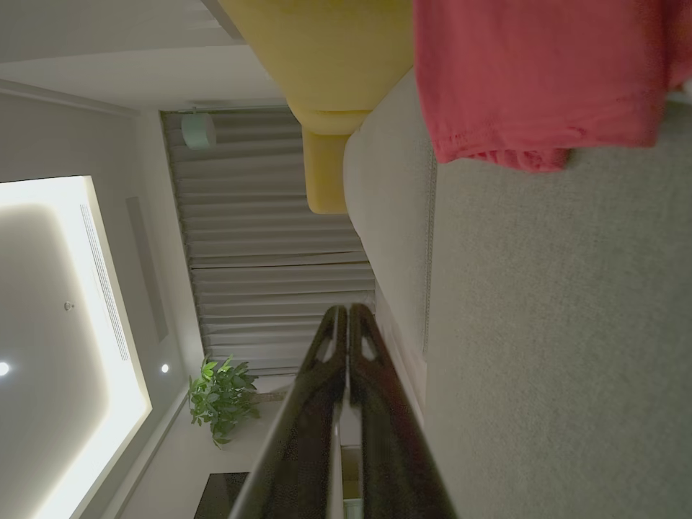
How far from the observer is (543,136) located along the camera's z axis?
160mm

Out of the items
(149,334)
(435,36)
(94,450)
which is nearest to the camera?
(435,36)

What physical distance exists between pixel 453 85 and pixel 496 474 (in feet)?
0.82

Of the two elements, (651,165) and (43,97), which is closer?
(651,165)

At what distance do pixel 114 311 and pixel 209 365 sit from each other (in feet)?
3.36

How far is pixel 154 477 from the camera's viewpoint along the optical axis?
2.84 m

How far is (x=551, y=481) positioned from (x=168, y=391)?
4378mm

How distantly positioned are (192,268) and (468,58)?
4060 millimetres

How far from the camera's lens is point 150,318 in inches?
141.02

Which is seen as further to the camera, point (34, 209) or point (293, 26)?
point (34, 209)

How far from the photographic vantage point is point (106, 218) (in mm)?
2984

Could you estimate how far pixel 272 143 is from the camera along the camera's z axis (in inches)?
140.64

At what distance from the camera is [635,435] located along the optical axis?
0.424 feet

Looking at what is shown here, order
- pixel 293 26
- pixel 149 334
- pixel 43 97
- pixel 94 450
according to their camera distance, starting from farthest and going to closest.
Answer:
pixel 149 334, pixel 94 450, pixel 43 97, pixel 293 26

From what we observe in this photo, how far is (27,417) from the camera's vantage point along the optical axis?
2.21m

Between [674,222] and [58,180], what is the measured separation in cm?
322.9

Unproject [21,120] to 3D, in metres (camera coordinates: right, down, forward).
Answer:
(-1.974, -0.852, 2.147)

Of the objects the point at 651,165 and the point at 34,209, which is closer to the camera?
the point at 651,165

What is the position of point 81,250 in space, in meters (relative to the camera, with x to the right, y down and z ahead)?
(-2.113, -0.073, 2.805)

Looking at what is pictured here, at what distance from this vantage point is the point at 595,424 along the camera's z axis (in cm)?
14.8

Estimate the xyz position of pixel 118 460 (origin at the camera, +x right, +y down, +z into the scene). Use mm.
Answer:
(-1908, 1684, 2796)

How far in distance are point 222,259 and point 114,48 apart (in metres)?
2.45

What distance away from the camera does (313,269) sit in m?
3.91
